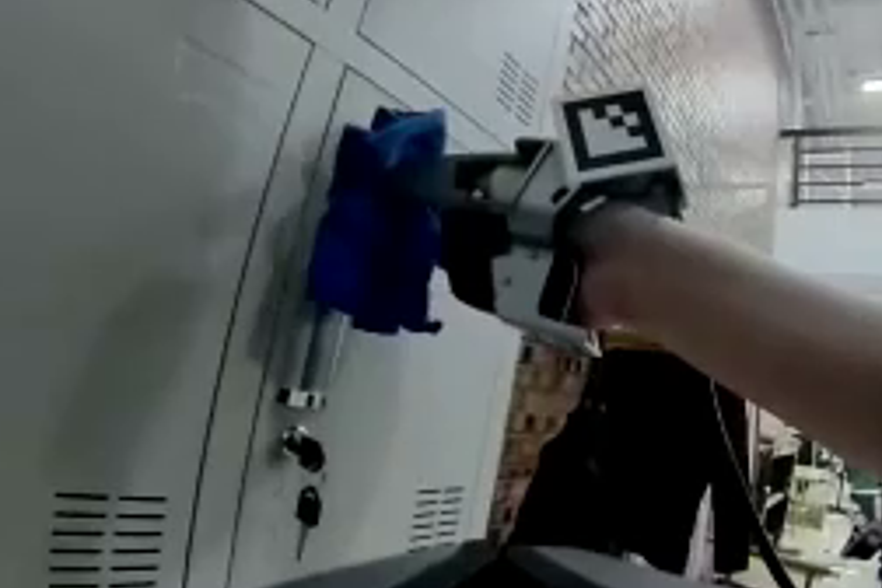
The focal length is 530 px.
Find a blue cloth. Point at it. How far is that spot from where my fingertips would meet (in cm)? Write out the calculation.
Where the fingertips would meet: pixel (534, 537), depth ~ 11.0 cm
Blue cloth: pixel (376, 246), depth ~ 34.7 cm
Forward = object depth - fingertip depth = 34.7 - 11.0 = 23.7 cm
Right of the fingertips ~ -9.0 cm
Down from the fingertips ~ -8.6 cm
Straight-line distance = sqrt(forward**2 + right**2 + down**2) = sqrt(23.7**2 + (-9.0)**2 + (-8.6)**2) = 26.8 cm
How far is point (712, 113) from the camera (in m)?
2.79
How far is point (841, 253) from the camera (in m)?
4.29
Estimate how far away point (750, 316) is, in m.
0.28
